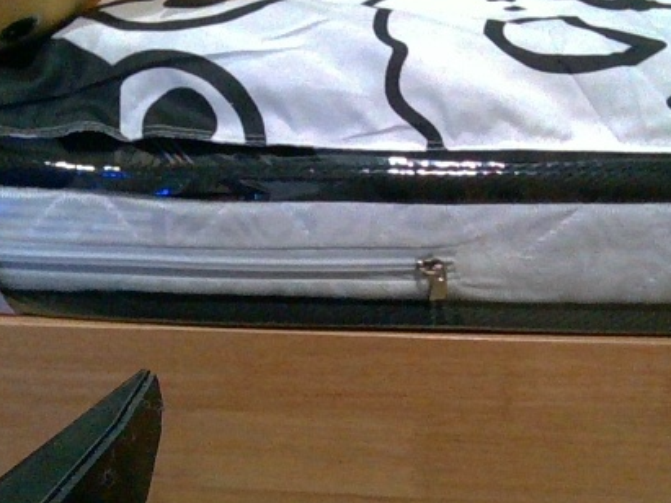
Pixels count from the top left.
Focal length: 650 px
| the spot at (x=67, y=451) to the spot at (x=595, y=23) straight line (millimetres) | 309 |
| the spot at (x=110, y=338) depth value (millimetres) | 298 |
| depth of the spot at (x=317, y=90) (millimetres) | 272 |
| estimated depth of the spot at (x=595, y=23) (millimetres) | 308 |
